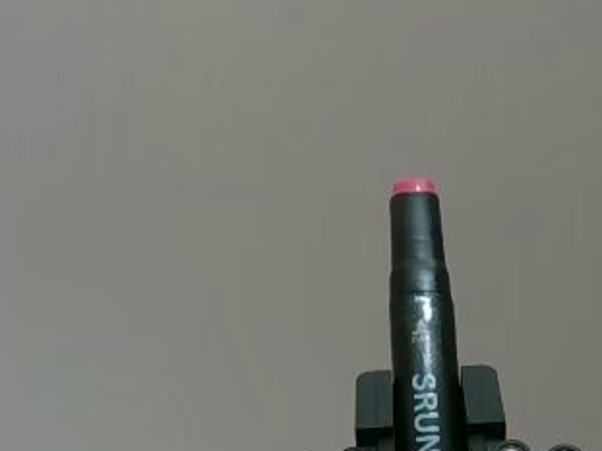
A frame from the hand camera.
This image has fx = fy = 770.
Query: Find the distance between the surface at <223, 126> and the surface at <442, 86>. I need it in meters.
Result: 0.089 m
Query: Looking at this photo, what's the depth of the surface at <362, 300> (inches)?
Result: 12.0 in
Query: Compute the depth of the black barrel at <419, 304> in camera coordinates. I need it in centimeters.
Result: 16.0 cm
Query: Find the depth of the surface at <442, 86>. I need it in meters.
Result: 0.275 m
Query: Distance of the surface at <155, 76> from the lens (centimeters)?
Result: 31.2 cm
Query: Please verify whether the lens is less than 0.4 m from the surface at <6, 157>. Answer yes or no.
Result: Yes
